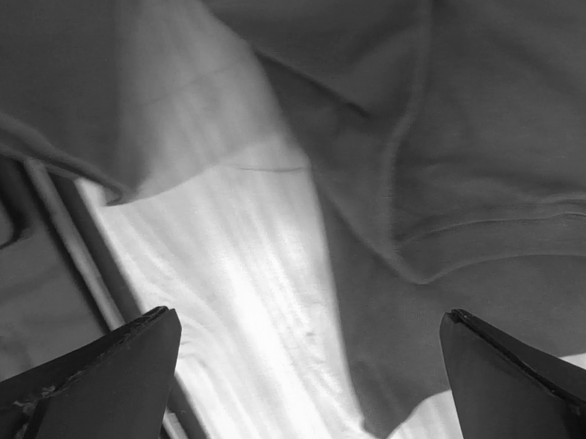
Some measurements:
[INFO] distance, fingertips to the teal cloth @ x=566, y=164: 0.138 m
